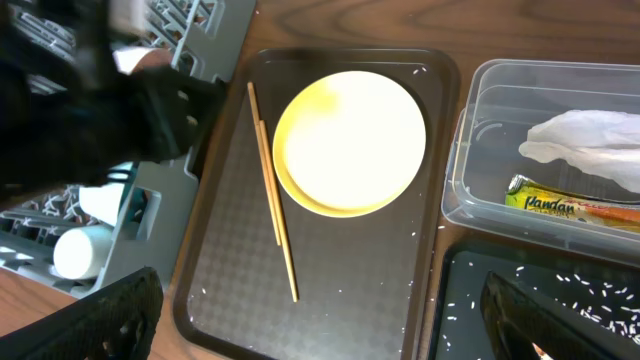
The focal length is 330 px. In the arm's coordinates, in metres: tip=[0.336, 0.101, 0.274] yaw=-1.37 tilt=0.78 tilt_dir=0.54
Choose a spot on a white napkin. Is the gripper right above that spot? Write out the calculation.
White napkin: at (590, 138)
Where the gripper would land: (397, 283)
Offset right in the image ≈ 0.186 m
Offset up in the image ≈ 0.130 m
Image right, in the arm's axes = (cos(yaw), sin(yaw)) = (cos(-1.37), sin(-1.37)) = (0.199, -0.980)
Image up, in the arm's axes = (-sin(yaw), cos(yaw)) = (0.980, 0.199)
Move = offset right × image right + offset up × image up = 0.186 × (0.199, -0.980) + 0.130 × (0.980, 0.199) = (0.164, -0.156) m
Target = tip + move = (0.336, 0.101) + (0.164, -0.156) = (0.500, -0.055) m
Distance to move = √(0.164² + (-0.156)²) = 0.226 m
Lined up (within 0.02 m)? 0.226 ≥ 0.02, so no
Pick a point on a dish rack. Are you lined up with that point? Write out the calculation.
Dish rack: at (196, 28)
Where the gripper would land: (397, 283)
Offset right in the image ≈ -0.226 m
Offset up in the image ≈ 0.313 m
Image right, in the arm's axes = (cos(yaw), sin(yaw)) = (cos(-1.37), sin(-1.37)) = (0.199, -0.980)
Image up, in the arm's axes = (-sin(yaw), cos(yaw)) = (0.980, 0.199)
Move = offset right × image right + offset up × image up = -0.226 × (0.199, -0.980) + 0.313 × (0.980, 0.199) = (0.262, 0.284) m
Target = tip + move = (0.336, 0.101) + (0.262, 0.284) = (0.598, 0.385) m
Distance to move = √(0.262² + 0.284²) = 0.386 m
Lined up (within 0.02 m)? 0.386 ≥ 0.02, so no
